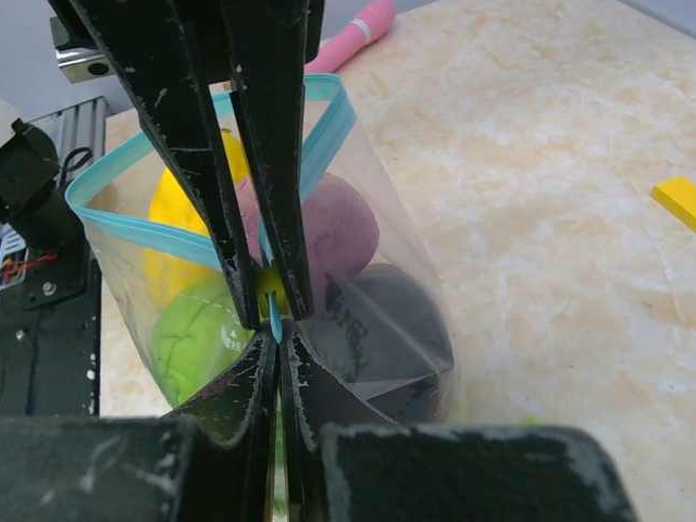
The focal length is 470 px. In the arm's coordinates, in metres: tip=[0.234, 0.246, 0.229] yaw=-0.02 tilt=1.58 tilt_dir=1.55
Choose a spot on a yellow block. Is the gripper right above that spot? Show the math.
Yellow block: at (691, 203)
Going straight down, the gripper lands at: (280, 329)
Offset right in the image ~ 0.300 m
Offset up in the image ~ 0.201 m
Image right, in the arm's axes = (cos(yaw), sin(yaw)) = (cos(-0.02), sin(-0.02)) = (1.000, -0.020)
Image up, in the arm's axes = (-sin(yaw), cos(yaw)) = (0.020, 1.000)
Move = offset right * image right + offset up * image up = 0.300 * (1.000, -0.020) + 0.201 * (0.020, 1.000) = (0.304, 0.195) m
New position = tip + move = (0.234, 0.246) + (0.304, 0.195) = (0.538, 0.441) m
Length of the move = sqrt(0.304**2 + 0.195**2) = 0.361 m
Lined up (within 0.02 m)? 0.361 >= 0.02, so no
